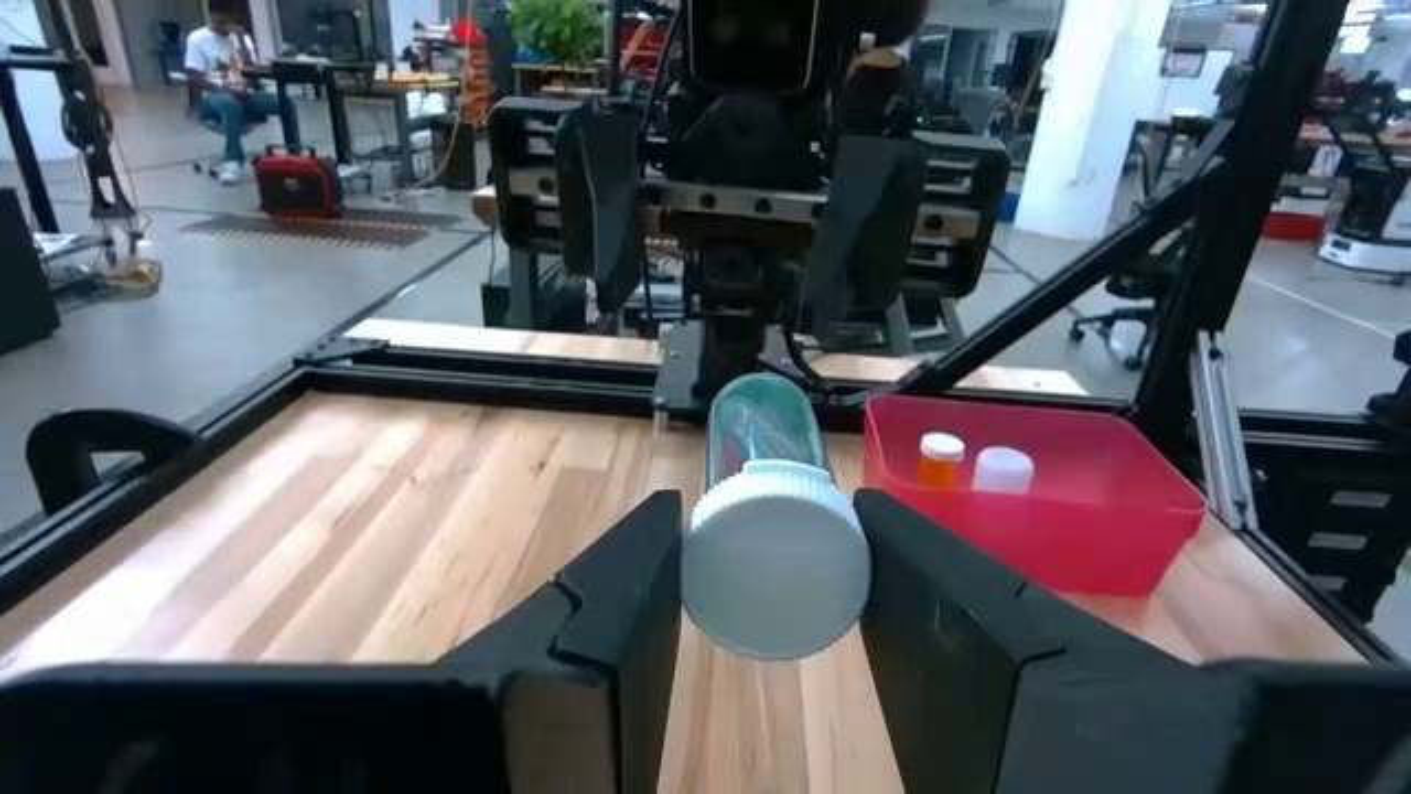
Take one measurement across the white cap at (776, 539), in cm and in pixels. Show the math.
True size: about 2.6 cm
Endpoints: (776, 462), (776, 658)
Size in the image = 658 - 462 = 196 px
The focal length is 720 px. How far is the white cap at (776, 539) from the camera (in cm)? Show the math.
Distance from the camera = focal length * true size / size in the image = 720 * 2.6 / 196 = 9.6 cm
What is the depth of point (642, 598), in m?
0.07
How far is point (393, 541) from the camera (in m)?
0.44
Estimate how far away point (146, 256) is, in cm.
374.1
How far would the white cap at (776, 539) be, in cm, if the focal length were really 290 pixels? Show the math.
Distance from the camera = focal length * true size / size in the image = 290 * 2.6 / 196 = 3.8 cm
